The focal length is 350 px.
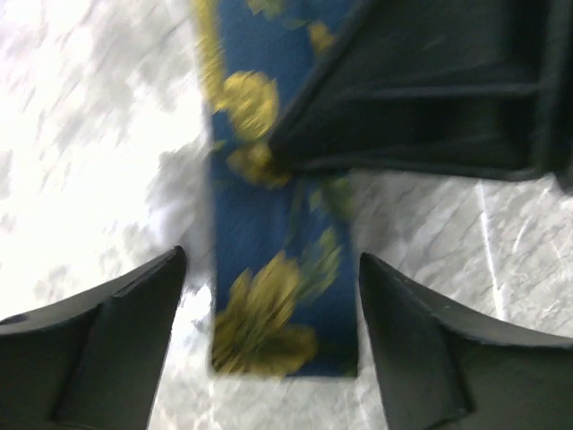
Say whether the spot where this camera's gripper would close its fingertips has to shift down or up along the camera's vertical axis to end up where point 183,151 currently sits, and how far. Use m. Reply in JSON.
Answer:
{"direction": "up", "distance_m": 0.044}

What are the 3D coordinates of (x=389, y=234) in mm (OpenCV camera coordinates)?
(48, 8, 161)

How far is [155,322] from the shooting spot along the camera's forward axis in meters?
0.12

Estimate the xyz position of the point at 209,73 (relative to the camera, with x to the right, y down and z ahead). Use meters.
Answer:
(-0.028, -0.053, 0.128)

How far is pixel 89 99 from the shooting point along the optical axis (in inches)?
5.25

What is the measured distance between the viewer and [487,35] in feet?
0.26

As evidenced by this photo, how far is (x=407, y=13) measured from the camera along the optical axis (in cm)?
8.2

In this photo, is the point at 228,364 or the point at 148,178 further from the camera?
the point at 148,178

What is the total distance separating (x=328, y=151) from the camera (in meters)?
0.11

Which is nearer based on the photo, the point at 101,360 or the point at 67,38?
the point at 101,360

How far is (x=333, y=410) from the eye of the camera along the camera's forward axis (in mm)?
184

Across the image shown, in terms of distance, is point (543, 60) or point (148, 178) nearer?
point (543, 60)

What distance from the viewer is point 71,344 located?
73 millimetres

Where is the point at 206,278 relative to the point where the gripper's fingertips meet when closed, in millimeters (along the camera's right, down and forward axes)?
(-30, 10, 8)

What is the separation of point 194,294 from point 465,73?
133 millimetres

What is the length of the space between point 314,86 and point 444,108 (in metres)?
0.04

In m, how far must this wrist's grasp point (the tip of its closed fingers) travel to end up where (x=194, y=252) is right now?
0.03

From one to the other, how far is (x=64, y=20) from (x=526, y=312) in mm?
245

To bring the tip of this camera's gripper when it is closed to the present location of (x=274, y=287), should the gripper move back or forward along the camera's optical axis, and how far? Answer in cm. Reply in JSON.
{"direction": "back", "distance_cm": 4.6}

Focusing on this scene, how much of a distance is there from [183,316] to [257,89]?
0.10 m

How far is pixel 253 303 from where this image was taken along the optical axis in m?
0.10

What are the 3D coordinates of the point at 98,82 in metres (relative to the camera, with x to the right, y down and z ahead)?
(-0.071, -0.051, 0.132)

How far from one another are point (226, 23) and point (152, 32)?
1.13 inches

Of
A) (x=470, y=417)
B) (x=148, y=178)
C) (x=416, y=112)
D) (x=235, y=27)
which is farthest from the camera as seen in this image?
(x=148, y=178)

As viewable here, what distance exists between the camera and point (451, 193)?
0.16 m

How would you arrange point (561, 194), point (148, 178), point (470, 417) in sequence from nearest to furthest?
1. point (470, 417)
2. point (148, 178)
3. point (561, 194)

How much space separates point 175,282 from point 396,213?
10.0 centimetres
